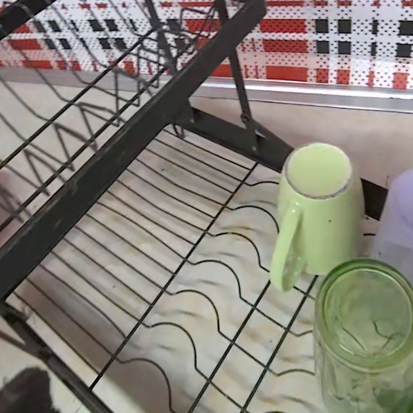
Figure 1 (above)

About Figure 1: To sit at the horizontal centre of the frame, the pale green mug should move left.
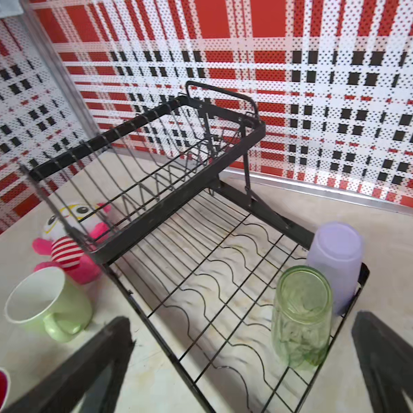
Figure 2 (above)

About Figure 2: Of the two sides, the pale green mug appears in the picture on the left.
